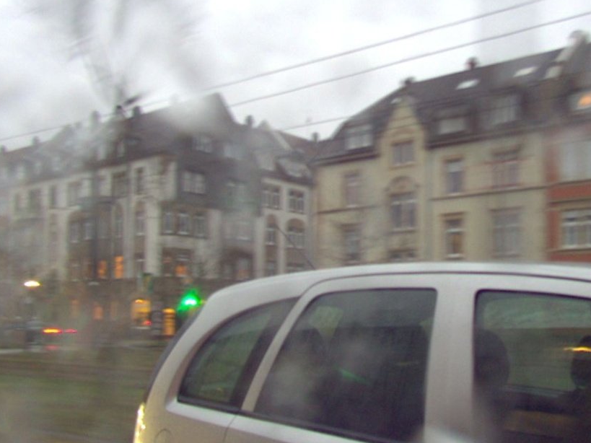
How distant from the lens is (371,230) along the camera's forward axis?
45850 millimetres

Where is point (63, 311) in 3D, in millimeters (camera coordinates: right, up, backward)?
(-21810, -8310, -68694)

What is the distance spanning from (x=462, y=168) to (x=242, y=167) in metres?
28.6

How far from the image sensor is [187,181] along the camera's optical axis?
61862 mm

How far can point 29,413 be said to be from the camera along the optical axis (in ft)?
31.2

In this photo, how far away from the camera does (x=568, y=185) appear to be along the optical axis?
37444mm

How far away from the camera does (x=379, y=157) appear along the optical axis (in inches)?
1797

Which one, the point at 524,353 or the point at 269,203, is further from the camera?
the point at 269,203

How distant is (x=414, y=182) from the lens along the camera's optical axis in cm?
4383

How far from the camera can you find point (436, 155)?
142 feet

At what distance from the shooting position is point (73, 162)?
70460 millimetres

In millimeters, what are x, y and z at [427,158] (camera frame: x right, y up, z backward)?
(7983, 3645, -43455)

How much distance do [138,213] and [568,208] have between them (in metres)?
37.2

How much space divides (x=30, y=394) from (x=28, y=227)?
2497 inches

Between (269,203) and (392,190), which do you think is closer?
(392,190)

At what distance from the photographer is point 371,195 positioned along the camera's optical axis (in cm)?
4603

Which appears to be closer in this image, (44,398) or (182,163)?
(44,398)

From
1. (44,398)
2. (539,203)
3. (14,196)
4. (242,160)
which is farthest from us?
(14,196)

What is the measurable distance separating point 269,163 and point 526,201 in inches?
1380

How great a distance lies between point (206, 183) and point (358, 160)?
2042 cm

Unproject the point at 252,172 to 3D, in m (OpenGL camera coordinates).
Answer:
(-3.90, 4.36, -67.47)

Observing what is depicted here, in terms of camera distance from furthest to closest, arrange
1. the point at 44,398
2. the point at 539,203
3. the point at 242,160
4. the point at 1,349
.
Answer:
the point at 242,160 > the point at 539,203 > the point at 1,349 > the point at 44,398

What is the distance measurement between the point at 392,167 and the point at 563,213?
1145 cm
